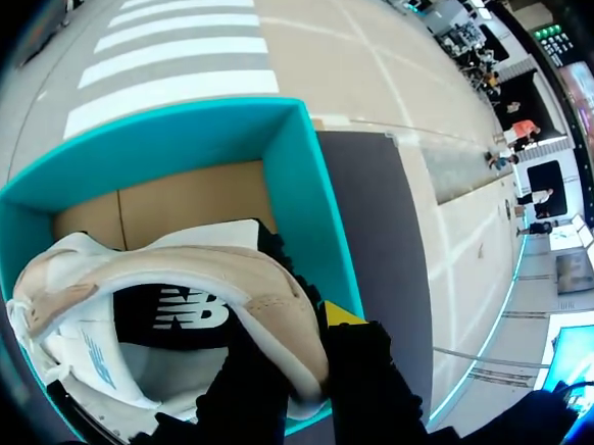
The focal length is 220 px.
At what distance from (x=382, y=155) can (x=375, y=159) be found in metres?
0.027

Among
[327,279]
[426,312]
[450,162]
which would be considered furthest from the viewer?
[450,162]

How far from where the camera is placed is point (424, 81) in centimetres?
216.7

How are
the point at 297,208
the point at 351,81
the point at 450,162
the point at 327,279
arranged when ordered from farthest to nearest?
the point at 450,162
the point at 351,81
the point at 297,208
the point at 327,279

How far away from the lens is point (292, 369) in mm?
63

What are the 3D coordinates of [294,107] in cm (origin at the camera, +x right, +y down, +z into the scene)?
(-0.4, -10.7, 18.0)

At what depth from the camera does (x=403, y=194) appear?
1.378 ft

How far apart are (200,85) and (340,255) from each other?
1360 millimetres

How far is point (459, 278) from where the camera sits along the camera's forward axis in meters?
1.832

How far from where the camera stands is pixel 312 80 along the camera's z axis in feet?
4.436

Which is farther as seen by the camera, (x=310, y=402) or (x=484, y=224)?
(x=484, y=224)

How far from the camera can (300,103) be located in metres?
0.177

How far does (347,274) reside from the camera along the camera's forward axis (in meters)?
0.173

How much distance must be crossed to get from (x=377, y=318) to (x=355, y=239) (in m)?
0.155

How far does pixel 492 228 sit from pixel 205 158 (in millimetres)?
4167

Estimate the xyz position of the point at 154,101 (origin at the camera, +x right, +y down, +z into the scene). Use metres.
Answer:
(-0.837, -0.694, 0.896)

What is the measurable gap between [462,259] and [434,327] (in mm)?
891

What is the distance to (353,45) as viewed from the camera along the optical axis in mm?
1651

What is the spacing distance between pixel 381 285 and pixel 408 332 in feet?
0.495

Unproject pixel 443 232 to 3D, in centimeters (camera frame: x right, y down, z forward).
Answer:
(142.9, 9.4, 175.7)

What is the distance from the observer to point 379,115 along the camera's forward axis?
157.4 cm

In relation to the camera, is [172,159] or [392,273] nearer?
[172,159]

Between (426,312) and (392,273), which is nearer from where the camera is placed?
(392,273)
